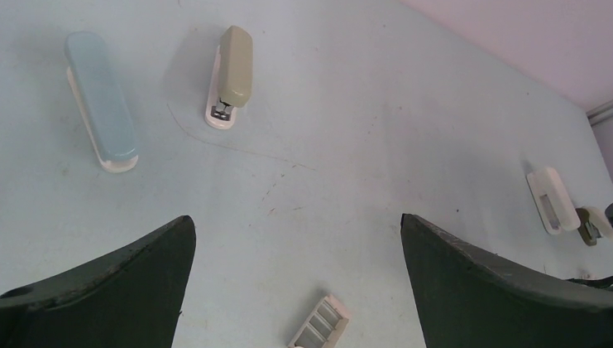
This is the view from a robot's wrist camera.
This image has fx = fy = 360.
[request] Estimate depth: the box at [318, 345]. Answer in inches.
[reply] Maybe 12.3 in.
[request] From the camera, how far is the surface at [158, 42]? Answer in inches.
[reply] That's 14.3 in.
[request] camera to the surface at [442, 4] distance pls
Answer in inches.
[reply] Estimated at 25.1 in.
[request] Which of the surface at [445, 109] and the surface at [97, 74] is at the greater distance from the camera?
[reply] The surface at [445, 109] sits farther back.
